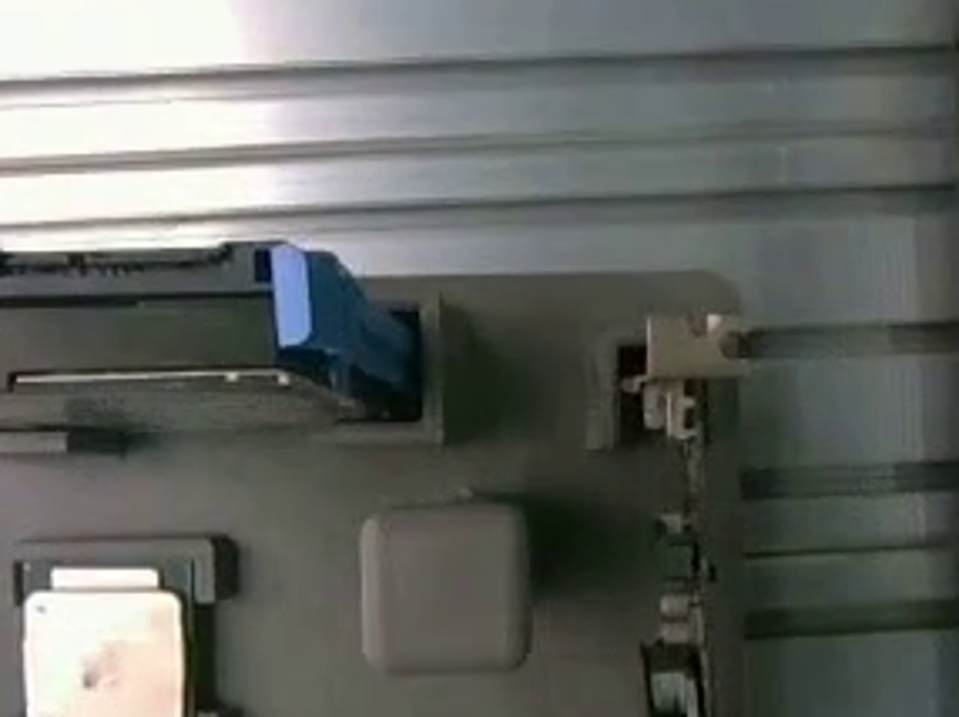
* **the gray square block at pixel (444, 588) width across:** 1.1 inches.
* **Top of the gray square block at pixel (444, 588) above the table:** 5.7 inches.
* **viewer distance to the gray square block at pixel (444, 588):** 9.0 inches.
